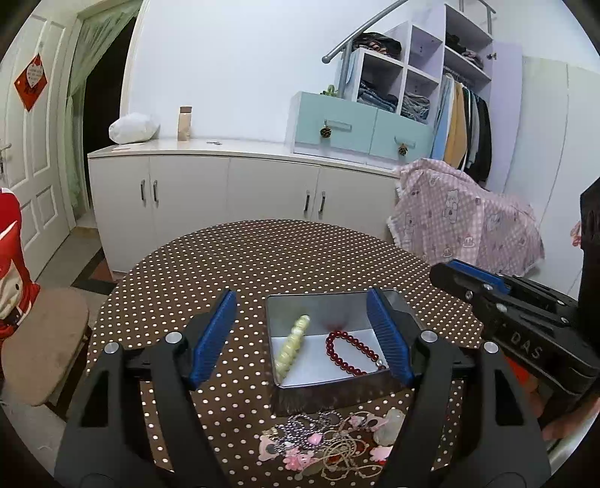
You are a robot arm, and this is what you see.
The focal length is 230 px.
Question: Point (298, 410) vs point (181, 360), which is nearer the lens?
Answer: point (181, 360)

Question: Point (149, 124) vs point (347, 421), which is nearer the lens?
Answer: point (347, 421)

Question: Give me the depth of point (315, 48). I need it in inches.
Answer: 41.2in

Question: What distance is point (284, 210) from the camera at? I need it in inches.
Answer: 39.6in

